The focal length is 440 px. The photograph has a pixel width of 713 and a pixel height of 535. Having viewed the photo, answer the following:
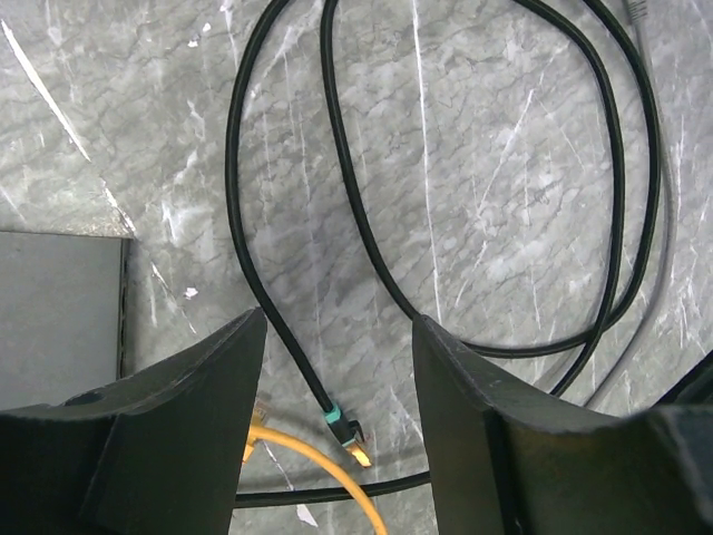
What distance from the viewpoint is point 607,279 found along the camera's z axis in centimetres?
31.6

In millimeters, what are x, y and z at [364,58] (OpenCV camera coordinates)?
(5, -118, 242)

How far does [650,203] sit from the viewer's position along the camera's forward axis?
0.33 metres

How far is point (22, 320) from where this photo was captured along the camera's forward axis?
0.17 meters

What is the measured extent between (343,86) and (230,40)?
0.203ft

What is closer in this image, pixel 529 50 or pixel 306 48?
pixel 306 48

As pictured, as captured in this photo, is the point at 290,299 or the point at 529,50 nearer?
the point at 290,299

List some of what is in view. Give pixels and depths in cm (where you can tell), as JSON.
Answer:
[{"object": "flat black box", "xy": [56, 318], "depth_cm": 17.5}, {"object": "yellow cable", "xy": [338, 474]}]

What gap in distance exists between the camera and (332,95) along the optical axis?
232 mm

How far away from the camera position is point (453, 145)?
0.27 metres

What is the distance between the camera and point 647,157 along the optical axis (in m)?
0.33

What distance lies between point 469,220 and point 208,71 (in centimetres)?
16.9

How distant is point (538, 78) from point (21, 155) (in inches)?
11.58

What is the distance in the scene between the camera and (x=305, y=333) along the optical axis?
0.24m

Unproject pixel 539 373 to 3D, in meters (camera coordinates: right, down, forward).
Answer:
(0.128, 0.072, 0.300)

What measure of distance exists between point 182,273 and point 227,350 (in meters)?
0.12

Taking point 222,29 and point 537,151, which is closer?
point 222,29

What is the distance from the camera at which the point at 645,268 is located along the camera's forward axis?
0.33 m
